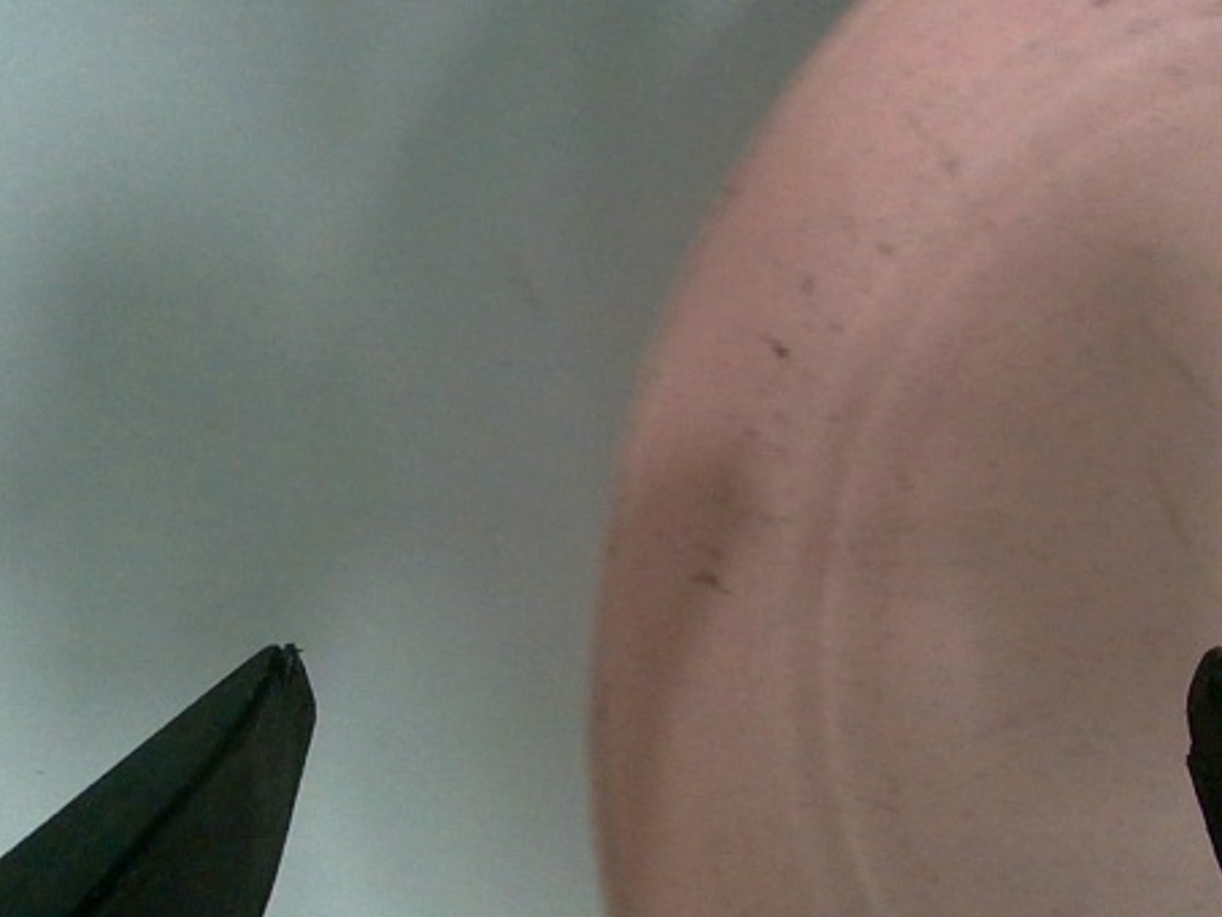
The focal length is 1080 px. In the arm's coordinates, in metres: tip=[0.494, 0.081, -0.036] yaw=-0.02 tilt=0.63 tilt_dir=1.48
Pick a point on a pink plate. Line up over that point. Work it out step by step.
Pink plate: pixel (1061, 442)
Spot straight below the gripper: (692, 634)
Gap right in the image: about 0.050 m
Gap up in the image: about 0.025 m
Image right, in the arm's axes = (cos(yaw), sin(yaw)) = (cos(-0.02), sin(-0.02)) = (1.000, -0.020)
Image up, in the arm's axes = (-sin(yaw), cos(yaw)) = (0.020, 1.000)
Move = gap right * image right + gap up * image up = 0.050 * (1.000, -0.020) + 0.025 * (0.020, 1.000) = (0.051, 0.024) m
Target = tip + move = (0.494, 0.081) + (0.051, 0.024) = (0.545, 0.105) m
Distance to move = sqrt(0.051^2 + 0.024^2) = 0.056 m
Lined up before moving (within 0.02 m)? 0.056 >= 0.02, so no
